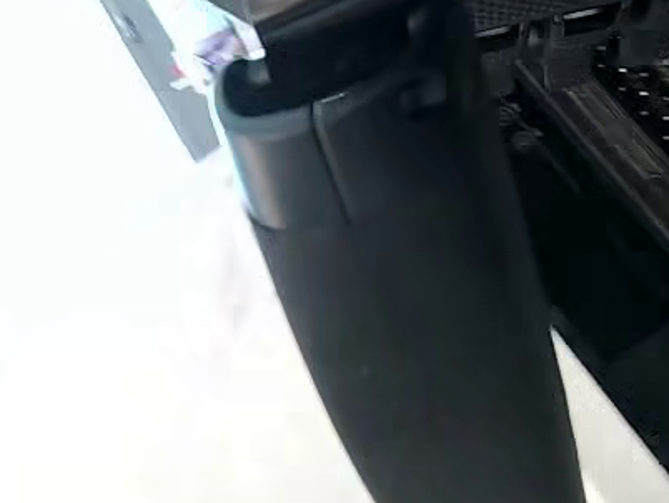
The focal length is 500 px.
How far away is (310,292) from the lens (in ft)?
0.182

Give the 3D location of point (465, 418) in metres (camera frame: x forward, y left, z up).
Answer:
(0.060, -0.016, -0.020)

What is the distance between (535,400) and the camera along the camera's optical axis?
0.059 meters

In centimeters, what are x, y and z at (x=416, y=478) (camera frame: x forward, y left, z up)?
(6.6, -1.1, -2.9)

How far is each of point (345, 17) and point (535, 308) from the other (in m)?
0.037

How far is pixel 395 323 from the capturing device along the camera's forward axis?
0.055 meters

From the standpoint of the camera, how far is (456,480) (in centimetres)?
6.6

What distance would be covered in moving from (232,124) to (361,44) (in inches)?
0.56

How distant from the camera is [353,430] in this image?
63 mm

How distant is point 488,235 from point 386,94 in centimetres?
1.8

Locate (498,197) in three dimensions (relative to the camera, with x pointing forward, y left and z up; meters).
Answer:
(0.051, -0.017, 0.006)

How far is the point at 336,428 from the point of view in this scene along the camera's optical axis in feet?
0.212

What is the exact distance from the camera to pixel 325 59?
46mm

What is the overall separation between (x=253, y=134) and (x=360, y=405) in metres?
0.034

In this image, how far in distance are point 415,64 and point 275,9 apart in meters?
0.014

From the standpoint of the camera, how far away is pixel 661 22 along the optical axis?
0.097 meters

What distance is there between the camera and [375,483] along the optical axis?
68 millimetres
